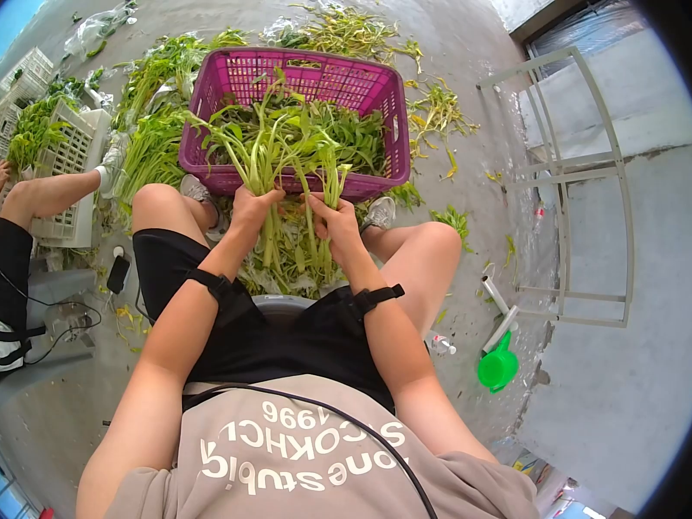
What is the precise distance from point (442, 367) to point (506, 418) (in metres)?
0.863

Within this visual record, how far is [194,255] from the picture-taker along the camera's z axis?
0.377 meters

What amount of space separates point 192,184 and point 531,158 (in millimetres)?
1994

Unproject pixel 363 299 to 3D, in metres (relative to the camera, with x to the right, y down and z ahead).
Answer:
(0.029, 0.066, 0.438)

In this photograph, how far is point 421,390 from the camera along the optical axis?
363 mm

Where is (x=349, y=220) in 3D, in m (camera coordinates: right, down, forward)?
(0.006, -0.066, 0.448)

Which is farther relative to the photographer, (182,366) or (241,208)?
(241,208)

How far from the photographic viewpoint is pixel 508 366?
1.093m

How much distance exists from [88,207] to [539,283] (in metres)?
2.466

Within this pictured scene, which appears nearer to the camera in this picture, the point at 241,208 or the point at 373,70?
the point at 241,208

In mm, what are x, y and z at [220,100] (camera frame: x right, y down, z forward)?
(-435, -578, 754)

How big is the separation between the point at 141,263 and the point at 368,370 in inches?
17.27

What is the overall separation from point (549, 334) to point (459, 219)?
3.786 ft

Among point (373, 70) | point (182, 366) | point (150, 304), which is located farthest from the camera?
point (373, 70)

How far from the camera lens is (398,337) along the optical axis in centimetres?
40.7

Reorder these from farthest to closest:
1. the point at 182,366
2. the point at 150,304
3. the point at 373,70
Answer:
the point at 373,70
the point at 150,304
the point at 182,366

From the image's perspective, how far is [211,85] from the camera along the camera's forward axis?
620 millimetres

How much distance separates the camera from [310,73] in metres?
0.720

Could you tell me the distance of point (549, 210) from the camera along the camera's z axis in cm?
144.8

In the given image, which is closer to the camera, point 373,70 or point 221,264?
point 221,264

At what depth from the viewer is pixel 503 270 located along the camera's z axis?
127.7 cm

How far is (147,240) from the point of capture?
1.108 ft

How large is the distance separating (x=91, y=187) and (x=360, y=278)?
0.990 metres
